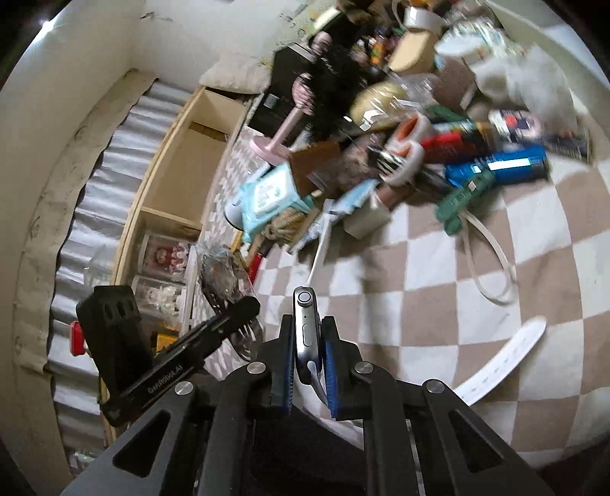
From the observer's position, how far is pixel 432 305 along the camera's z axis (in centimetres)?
12.5

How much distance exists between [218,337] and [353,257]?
128 millimetres

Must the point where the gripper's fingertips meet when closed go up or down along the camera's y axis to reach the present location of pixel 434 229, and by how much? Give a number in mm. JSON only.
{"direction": "up", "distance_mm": 58}

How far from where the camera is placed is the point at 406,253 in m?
0.15

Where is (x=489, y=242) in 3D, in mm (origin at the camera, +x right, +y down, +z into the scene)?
(103, -11, 103)

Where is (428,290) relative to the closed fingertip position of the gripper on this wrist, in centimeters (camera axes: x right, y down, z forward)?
(7.4, -1.9, 0.2)

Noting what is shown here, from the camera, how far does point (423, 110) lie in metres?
0.13

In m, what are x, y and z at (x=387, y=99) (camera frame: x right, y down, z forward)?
(0.065, -0.131, 0.149)

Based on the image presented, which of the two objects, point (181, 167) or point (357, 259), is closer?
point (357, 259)

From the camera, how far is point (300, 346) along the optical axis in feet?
0.32

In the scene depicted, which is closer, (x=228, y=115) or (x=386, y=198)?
(x=386, y=198)

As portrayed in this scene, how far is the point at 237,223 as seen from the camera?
415 millimetres

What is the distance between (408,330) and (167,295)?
82.3cm

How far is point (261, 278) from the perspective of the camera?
0.34 metres

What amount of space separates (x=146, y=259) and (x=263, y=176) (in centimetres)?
64.5

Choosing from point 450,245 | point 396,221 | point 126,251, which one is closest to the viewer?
point 450,245

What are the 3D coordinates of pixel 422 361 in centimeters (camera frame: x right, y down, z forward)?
(6.7, 5.8, 11.7)

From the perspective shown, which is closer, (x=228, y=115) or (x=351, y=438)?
(x=351, y=438)

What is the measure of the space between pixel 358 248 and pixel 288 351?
0.13 meters

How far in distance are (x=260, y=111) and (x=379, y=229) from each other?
1.199 ft

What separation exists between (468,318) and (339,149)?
166 mm

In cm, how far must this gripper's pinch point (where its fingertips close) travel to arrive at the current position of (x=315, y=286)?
10.1

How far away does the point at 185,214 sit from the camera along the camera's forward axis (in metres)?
0.95

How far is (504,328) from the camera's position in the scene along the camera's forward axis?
0.08 meters

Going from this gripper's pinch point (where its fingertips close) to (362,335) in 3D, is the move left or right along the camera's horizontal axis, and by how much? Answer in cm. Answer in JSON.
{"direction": "right", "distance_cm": 3.9}

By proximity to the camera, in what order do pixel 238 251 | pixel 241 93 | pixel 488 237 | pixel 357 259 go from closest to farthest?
pixel 488 237
pixel 357 259
pixel 238 251
pixel 241 93

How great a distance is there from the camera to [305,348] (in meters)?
0.10
